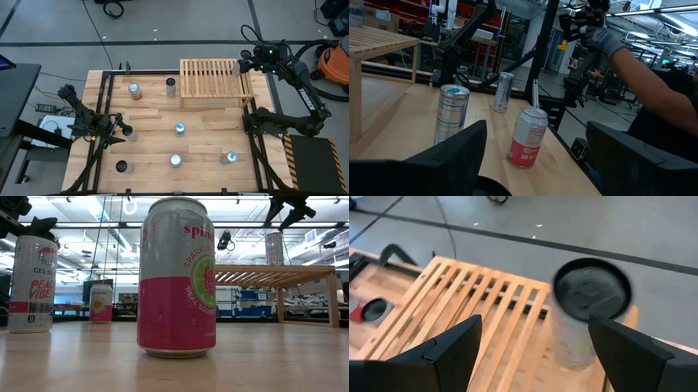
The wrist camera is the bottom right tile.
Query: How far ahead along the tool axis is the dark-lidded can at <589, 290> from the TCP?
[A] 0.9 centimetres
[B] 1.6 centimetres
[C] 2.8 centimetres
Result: [C]
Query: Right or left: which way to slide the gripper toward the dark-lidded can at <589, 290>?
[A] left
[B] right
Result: [B]
